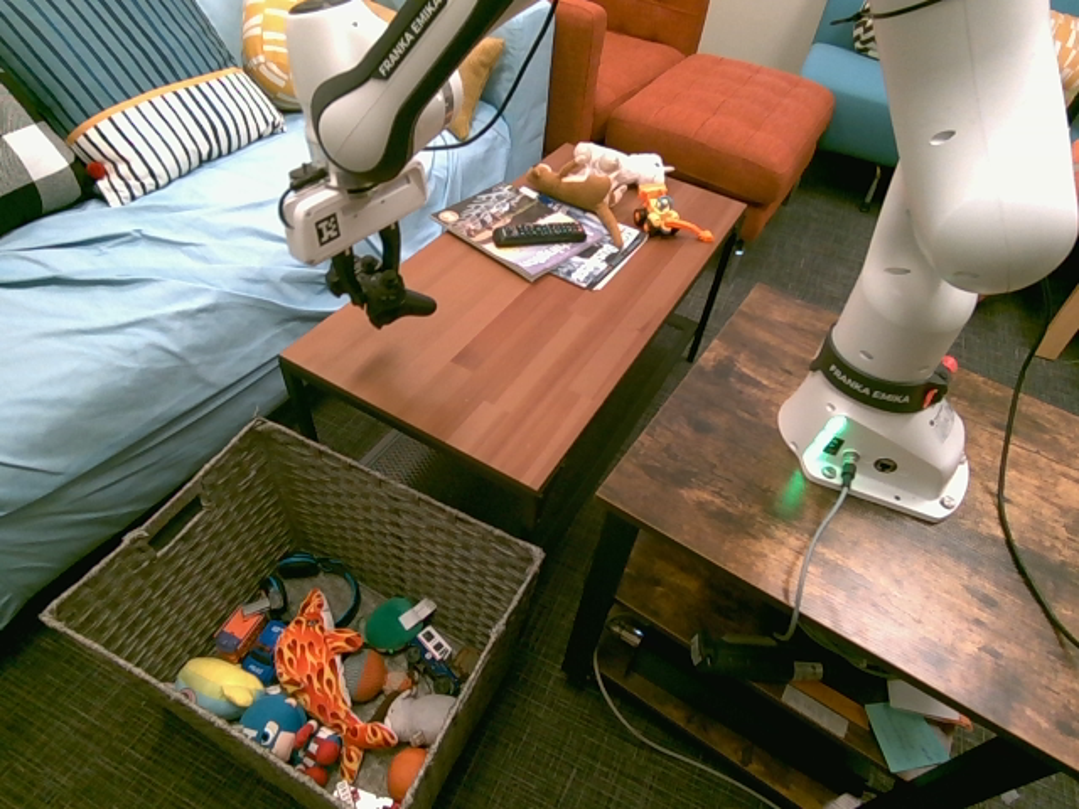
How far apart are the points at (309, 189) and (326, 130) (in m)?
0.146
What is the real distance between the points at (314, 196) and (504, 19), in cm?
30.8
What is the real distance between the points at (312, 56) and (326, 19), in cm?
3.7
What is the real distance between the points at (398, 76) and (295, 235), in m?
0.258
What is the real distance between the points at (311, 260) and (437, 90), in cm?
28.3
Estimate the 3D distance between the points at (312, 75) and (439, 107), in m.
0.134
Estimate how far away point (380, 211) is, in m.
0.826
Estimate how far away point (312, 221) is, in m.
0.752
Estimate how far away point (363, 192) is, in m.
0.778
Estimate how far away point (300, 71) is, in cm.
67.7
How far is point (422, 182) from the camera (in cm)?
85.8
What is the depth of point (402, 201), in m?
0.847
